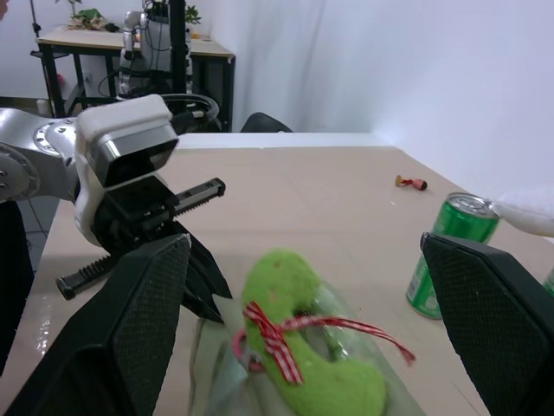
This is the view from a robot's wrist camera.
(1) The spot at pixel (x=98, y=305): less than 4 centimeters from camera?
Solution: no
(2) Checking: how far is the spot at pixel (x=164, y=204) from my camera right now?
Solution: 22.4 centimeters
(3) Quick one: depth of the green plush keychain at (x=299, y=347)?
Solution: 16.4 centimeters
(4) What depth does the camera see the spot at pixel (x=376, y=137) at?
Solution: 91.8 centimeters
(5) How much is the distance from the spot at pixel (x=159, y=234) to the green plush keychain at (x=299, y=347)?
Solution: 11.8 centimeters
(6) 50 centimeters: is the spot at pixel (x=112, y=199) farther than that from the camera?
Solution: no
